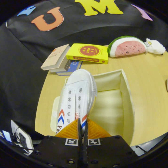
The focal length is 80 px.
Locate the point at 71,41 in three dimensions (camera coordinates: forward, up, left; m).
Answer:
(0.644, 0.504, 0.132)

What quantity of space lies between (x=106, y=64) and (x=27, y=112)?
105.2cm

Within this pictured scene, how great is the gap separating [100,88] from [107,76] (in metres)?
0.11

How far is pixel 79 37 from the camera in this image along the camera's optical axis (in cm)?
60.3

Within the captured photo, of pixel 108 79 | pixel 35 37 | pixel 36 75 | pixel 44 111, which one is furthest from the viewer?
pixel 36 75

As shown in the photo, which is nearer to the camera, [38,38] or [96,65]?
[96,65]

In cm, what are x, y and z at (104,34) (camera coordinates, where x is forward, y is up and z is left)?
(54.1, 53.4, -18.9)

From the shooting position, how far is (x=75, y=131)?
0.09m

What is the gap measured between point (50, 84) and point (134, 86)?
0.60m

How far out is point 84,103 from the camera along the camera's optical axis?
13.8 cm

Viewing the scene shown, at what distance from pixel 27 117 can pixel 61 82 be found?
763 millimetres

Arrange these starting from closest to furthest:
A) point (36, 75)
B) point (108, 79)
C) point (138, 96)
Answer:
point (108, 79) < point (138, 96) < point (36, 75)

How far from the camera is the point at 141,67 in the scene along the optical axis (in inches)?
13.95

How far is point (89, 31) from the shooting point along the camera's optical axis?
1.752 feet

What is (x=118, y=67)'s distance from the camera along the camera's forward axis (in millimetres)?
418

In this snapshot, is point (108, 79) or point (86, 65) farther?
point (86, 65)

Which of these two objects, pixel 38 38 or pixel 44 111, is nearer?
pixel 44 111

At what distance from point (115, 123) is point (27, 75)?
3.232 ft

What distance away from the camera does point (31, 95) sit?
0.77 meters

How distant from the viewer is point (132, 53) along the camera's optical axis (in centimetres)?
39.2

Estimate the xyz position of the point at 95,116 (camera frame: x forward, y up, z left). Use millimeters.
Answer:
(305, -166, -52)

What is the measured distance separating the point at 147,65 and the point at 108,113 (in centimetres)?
42.1

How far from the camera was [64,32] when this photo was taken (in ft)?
1.82
